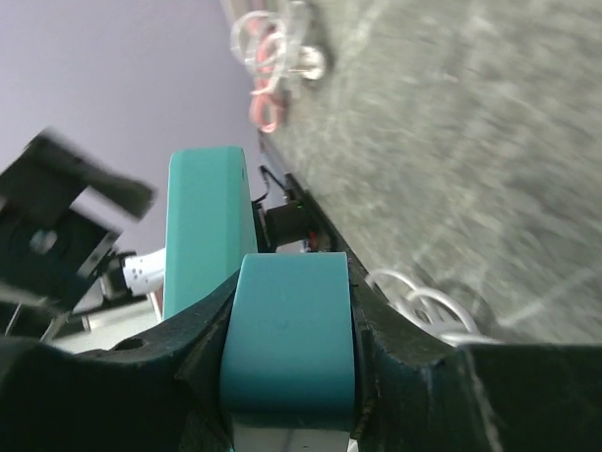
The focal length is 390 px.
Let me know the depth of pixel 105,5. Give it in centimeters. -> approx. 61.9 centimeters
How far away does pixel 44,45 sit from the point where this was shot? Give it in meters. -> approx. 0.624 meters
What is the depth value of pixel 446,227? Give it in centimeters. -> approx. 29.4 centimeters
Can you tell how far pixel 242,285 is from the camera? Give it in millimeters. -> approx. 105 millimeters
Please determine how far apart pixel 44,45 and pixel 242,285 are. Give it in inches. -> approx. 28.4 inches
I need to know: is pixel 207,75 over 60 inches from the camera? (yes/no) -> no
